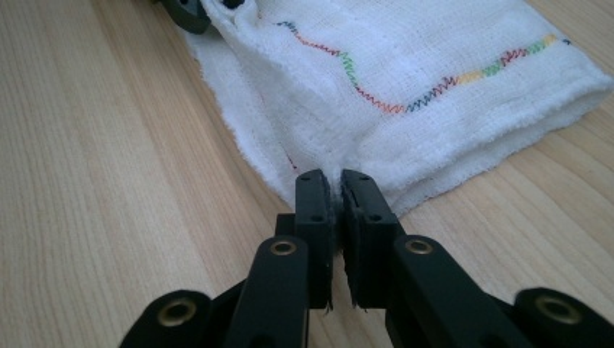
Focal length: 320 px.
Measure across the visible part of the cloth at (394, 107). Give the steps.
True size: about 16.5 cm
Endpoints: (220, 107), (593, 107)
Apparent size = 593 - 220 = 373 px
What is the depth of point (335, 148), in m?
0.097
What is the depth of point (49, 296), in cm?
10.8
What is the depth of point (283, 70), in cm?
9.8
